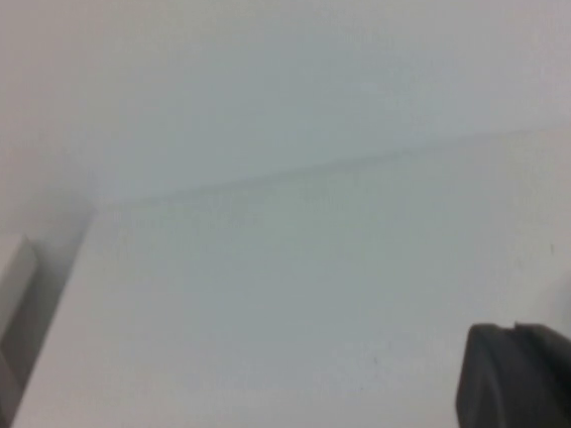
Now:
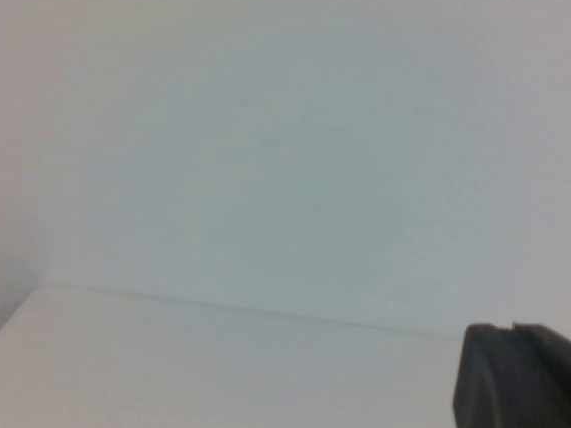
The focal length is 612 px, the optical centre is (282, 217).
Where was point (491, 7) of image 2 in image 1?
out of view
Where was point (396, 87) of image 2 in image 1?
out of view
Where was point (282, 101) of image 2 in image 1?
out of view
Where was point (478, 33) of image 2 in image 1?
out of view
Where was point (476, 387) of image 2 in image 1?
on the gripper
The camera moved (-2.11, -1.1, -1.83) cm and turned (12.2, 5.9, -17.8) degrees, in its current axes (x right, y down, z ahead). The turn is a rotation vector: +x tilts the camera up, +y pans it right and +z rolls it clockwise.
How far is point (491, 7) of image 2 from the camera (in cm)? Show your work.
Same point in image 1: out of view, so can't triangulate
Estimated depth ≈ 49.4 cm
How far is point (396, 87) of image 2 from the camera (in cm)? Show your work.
Same point in image 1: out of view, so can't triangulate
Estimated depth ≈ 52.0 cm
